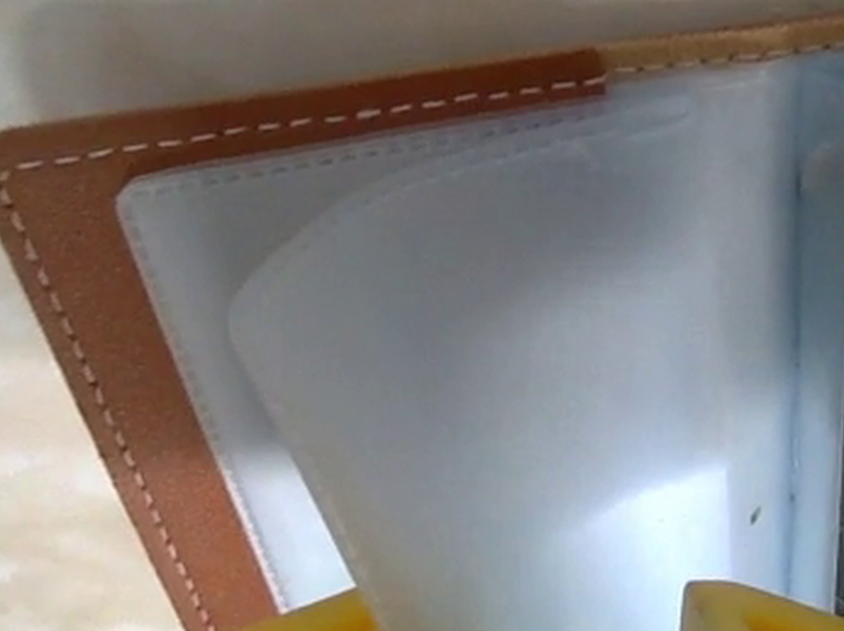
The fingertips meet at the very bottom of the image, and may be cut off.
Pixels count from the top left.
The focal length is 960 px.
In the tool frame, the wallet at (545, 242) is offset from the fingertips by 0 centimetres left, 3 centimetres up and 1 centimetre forward.
